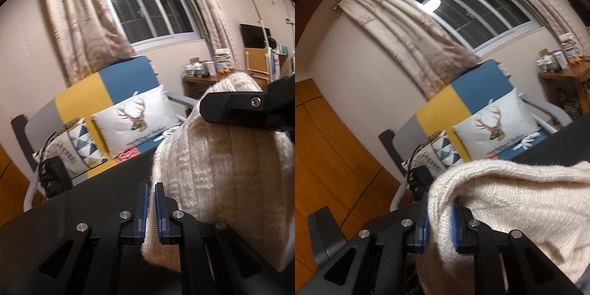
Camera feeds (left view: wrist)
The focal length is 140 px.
- Depth estimate for the cream knitted sweater at 215,168, please. Measure in cm.
- 8.0 centimeters
- Depth estimate for the black table at 97,200, please. Measure in cm.
- 40.9 centimeters
- Depth estimate for the deer cushion at 138,120, please. Measure in cm.
- 84.7 centimeters
- Depth estimate for the triangle cushion at 79,141, please. Measure in cm.
- 80.3 centimeters
- Depth estimate for the black handbag at 54,177, please. Measure in cm.
- 71.5 centimeters
